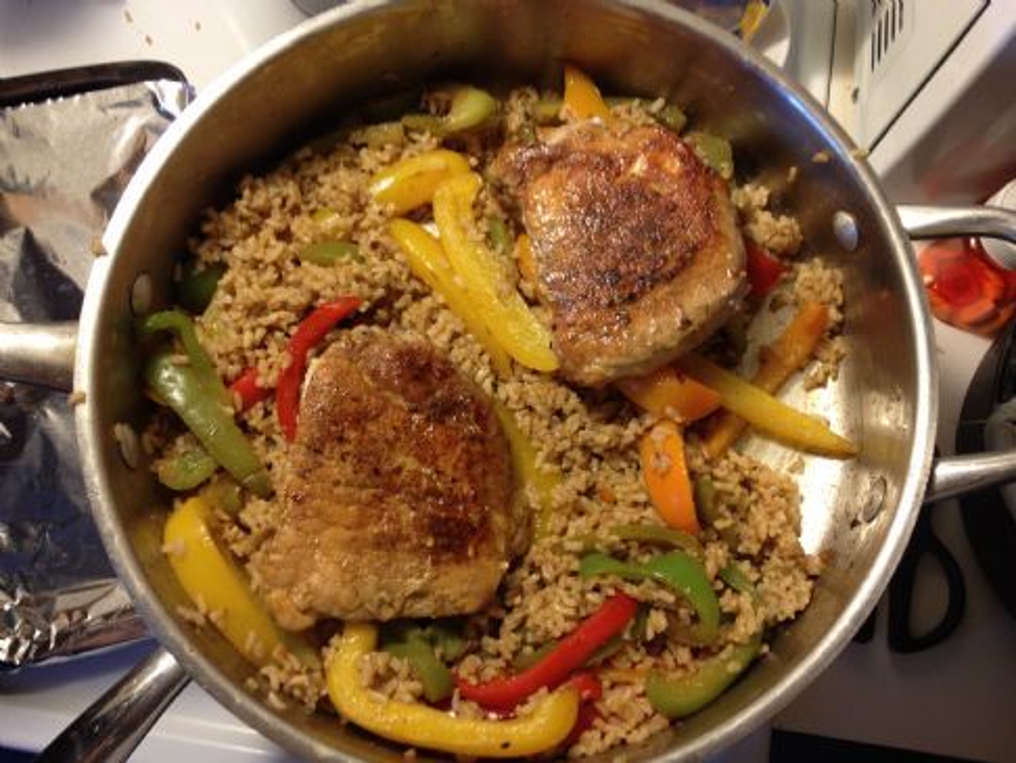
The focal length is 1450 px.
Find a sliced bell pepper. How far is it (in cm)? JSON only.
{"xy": [437, 722], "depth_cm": 51.5}
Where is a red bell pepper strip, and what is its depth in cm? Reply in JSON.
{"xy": [555, 659], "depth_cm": 53.2}
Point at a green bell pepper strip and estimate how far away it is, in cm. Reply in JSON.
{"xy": [208, 421], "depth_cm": 53.5}
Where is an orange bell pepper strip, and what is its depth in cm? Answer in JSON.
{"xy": [772, 371], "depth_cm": 58.3}
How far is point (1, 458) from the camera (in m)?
0.620
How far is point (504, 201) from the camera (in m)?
0.565
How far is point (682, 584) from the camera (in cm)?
53.3
